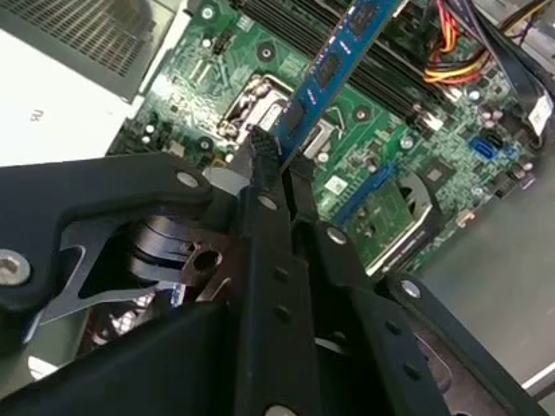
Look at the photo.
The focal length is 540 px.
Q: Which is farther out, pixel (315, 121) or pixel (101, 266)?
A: Pixel (315, 121)
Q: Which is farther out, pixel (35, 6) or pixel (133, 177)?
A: Pixel (35, 6)
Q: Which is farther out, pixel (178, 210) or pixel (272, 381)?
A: Pixel (178, 210)
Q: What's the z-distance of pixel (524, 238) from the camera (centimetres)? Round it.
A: 36 centimetres
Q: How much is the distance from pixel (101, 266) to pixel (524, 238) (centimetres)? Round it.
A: 32 centimetres
